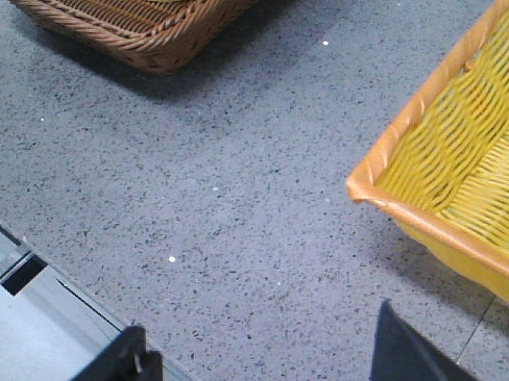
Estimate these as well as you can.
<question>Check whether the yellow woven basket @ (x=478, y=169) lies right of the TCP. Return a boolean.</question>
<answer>True</answer>
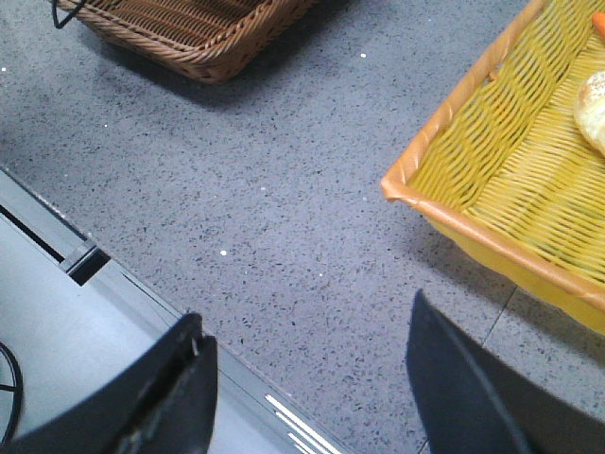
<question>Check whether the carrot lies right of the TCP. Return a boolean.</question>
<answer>True</answer>
